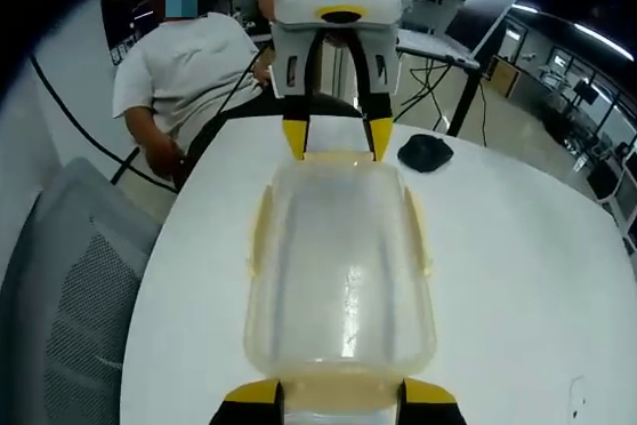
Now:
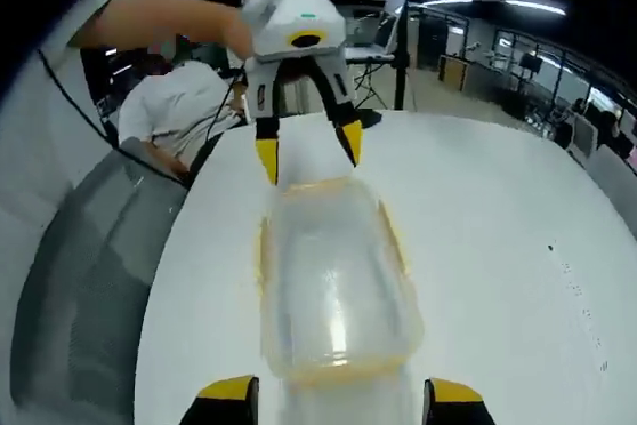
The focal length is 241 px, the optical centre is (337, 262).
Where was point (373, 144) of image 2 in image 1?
[440, 212]
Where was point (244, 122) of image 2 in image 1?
[270, 95]
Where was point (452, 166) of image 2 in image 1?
[527, 278]
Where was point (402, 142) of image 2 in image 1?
[476, 214]
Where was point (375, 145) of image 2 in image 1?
[441, 215]
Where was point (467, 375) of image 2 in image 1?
out of view
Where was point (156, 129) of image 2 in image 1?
[158, 92]
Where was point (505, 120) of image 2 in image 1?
[546, 141]
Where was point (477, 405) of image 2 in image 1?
on the gripper
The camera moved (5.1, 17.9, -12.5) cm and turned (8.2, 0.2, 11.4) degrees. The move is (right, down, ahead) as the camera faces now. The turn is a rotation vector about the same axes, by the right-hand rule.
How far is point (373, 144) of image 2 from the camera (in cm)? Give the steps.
Same point in image 1: (440, 212)
Lens distortion: too large to triangulate
Depth ≈ 42.0 cm
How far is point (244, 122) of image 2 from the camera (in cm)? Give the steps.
Same point in image 1: (270, 95)
Lens distortion: too large to triangulate
Depth ≈ 79.4 cm
